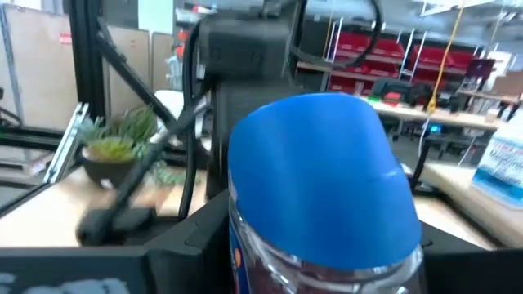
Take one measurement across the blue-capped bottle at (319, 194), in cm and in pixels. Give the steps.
Physical size ≈ 4.3 cm
Edge pixels: (231, 196), (409, 192)
Apparent size = √((409 - 231)² + (196 - 192)²) = 178 px
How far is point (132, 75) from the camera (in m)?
0.472
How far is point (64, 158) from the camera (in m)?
0.442
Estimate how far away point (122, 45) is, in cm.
287.4
